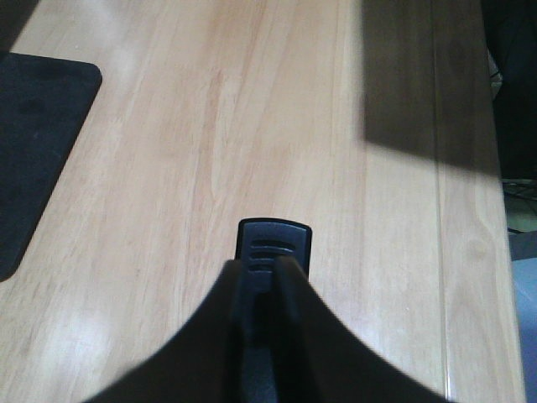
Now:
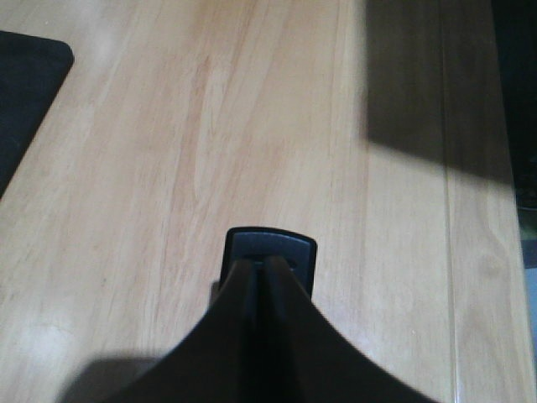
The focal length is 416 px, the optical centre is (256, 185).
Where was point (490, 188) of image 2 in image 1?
[478, 180]
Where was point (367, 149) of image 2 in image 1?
[365, 148]
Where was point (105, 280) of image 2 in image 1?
[139, 270]
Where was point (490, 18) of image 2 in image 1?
[479, 22]
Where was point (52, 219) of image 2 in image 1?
[91, 220]
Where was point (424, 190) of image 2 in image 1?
[417, 183]
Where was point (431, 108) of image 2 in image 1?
[424, 109]
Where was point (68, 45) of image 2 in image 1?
[97, 67]
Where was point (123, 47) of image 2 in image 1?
[145, 66]
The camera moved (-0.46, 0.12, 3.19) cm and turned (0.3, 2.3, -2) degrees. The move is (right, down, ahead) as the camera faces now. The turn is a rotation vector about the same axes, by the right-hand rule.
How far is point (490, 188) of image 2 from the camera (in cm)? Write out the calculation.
Same point in image 1: (478, 180)
Lens distortion: small
Without the rotation = (478, 180) rotated by (-0.3, -2.3, 2) degrees = (457, 190)
Disparity in x = 457 - 490 = -33 px
Pixels from centre = 457 - 256 = 201 px
Depth = (focal length × move right - pixels from centre × move ahead) / disparity = (416 × (-0.46) - 201 × 3.19) / (-33) = (-191.36 - 641.19) / (-33) = -832.55 / (-33) = 25.2 cm
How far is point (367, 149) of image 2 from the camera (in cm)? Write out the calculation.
Same point in image 1: (365, 148)
Lens distortion: small
Without the rotation = (365, 148) rotated by (-0.3, -2.3, 2) degrees = (348, 154)
Disparity in x = 348 - 367 = -19 px
Pixels from centre = 348 - 256 = 92 px
Depth = (focal length × move right - pixels from centre × move ahead) / disparity = (416 × (-0.46) - 92 × 3.19) / (-19) = (-191.36 - 293.48) / (-19) = -484.84 / (-19) = 25.5 cm
